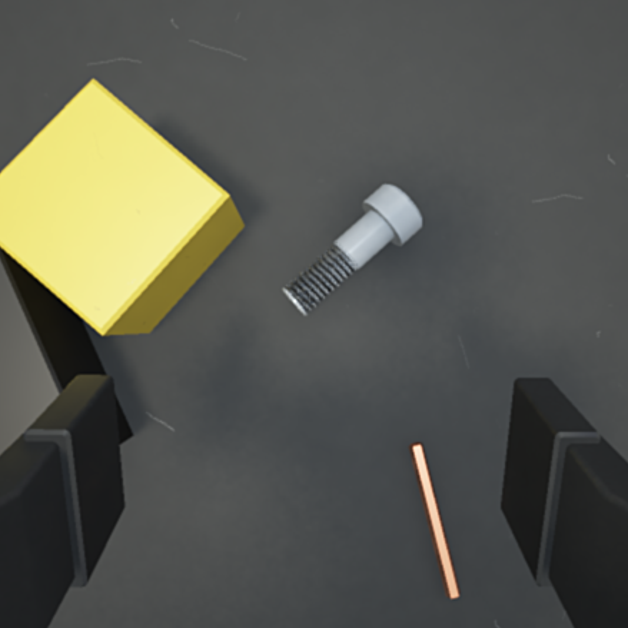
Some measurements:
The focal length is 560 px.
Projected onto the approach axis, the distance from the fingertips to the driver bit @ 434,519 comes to 64 mm.
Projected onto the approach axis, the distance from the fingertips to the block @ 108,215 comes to 52 mm.
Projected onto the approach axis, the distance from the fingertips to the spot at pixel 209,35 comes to 122 mm.
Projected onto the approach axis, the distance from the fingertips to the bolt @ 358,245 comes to 83 mm.
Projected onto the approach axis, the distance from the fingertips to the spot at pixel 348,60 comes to 121 mm.
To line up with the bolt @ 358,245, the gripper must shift right.
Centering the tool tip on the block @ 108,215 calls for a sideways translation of 51 mm left.
